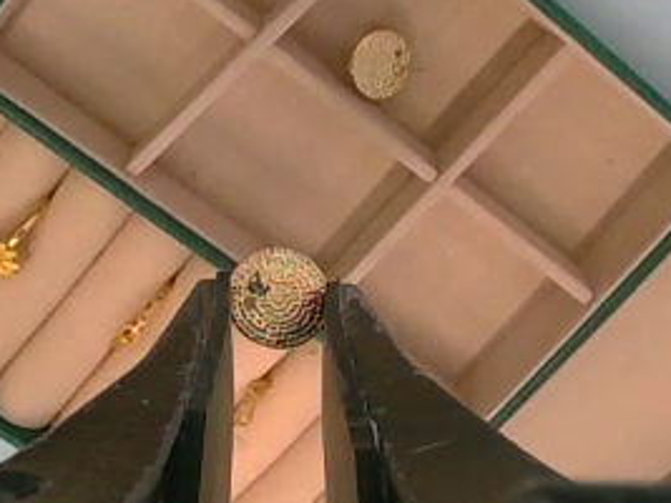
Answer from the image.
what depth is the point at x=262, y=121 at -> 22.1cm.
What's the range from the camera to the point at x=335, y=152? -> 22.5cm.
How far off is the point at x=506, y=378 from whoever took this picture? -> 24.0cm.
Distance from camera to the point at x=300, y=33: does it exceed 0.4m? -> No.
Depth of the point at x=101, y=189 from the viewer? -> 21.2cm.
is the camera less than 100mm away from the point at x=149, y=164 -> No.
